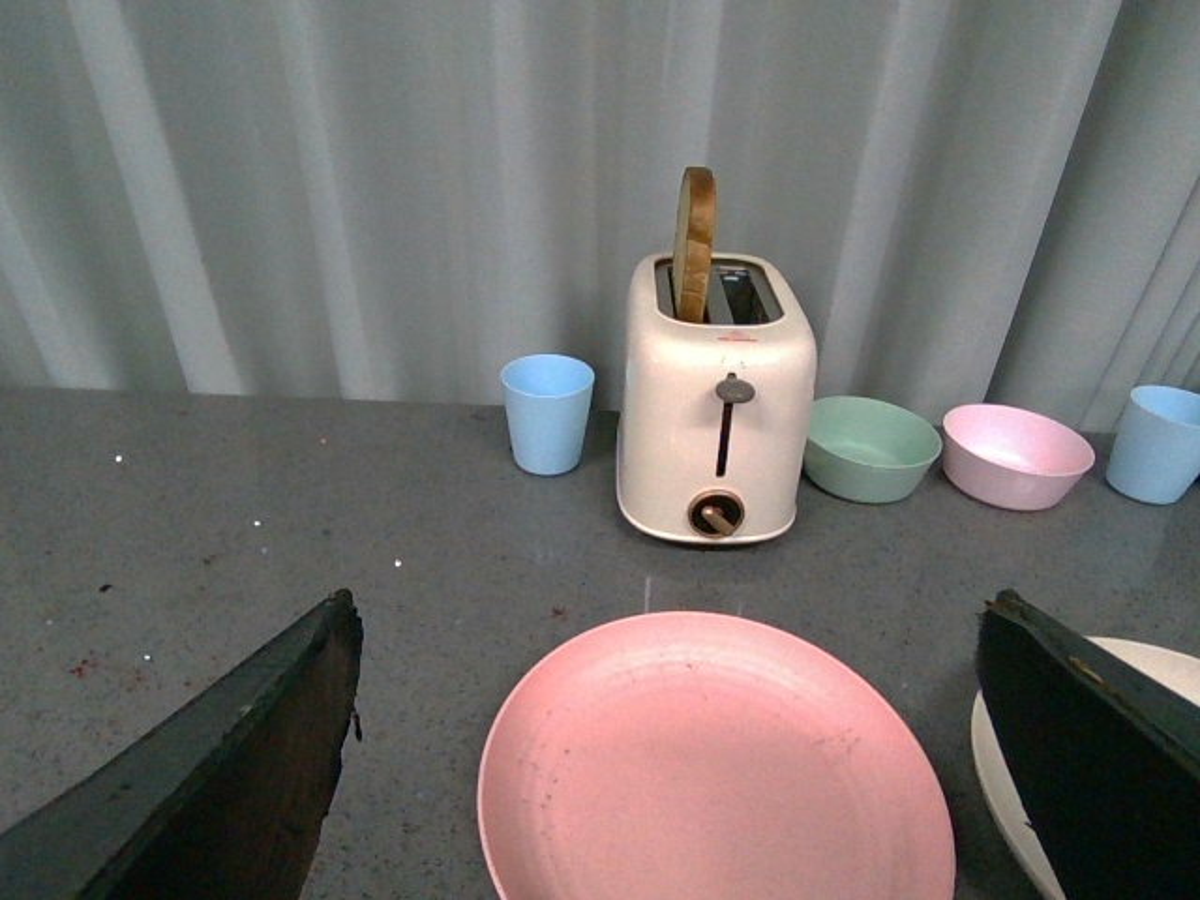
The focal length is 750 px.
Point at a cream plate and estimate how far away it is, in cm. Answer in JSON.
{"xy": [1176, 670], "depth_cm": 44.6}
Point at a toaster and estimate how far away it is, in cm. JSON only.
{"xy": [719, 389], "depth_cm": 47.4}
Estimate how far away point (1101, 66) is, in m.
0.584
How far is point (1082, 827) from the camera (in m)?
0.081
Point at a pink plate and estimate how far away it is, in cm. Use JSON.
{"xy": [685, 754], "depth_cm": 41.6}
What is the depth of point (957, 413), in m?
0.704
